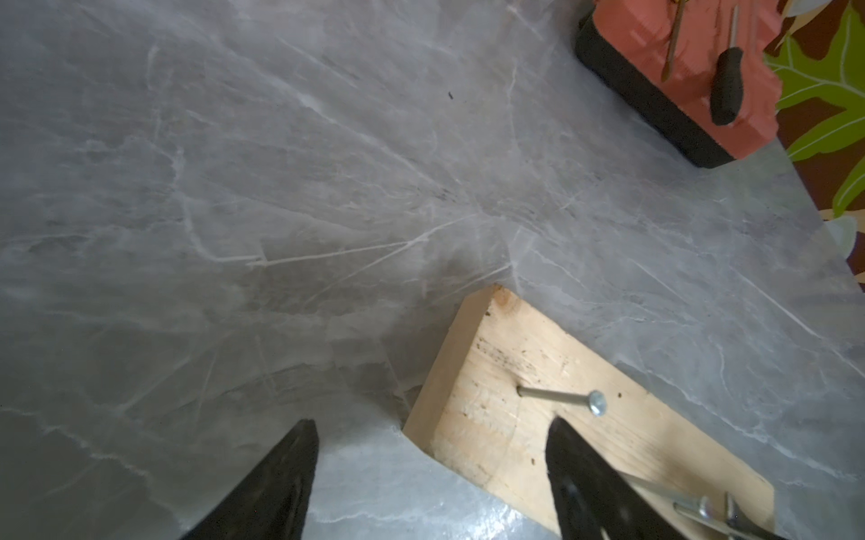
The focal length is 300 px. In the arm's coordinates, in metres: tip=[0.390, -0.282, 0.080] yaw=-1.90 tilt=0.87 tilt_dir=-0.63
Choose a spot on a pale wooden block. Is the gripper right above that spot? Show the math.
Pale wooden block: at (473, 424)
Going straight down, the gripper lands at: (387, 417)
Offset right in the image: about 0.028 m
Offset up in the image: about 0.000 m
Image right, in the arm's axes = (cos(yaw), sin(yaw)) = (cos(-1.90), sin(-1.90)) = (-0.323, -0.946)
Image up, in the arm's axes = (-sin(yaw), cos(yaw)) = (0.946, -0.323)
Move = offset right * image right + offset up * image up = 0.028 * (-0.323, -0.946) + 0.000 * (0.946, -0.323) = (-0.009, -0.026) m
Target = tip + move = (0.390, -0.282) + (-0.009, -0.026) = (0.381, -0.308) m
Distance to move = sqrt((-0.009)^2 + (-0.026)^2) = 0.028 m
Lined up (within 0.02 m)? 0.028 >= 0.02, so no
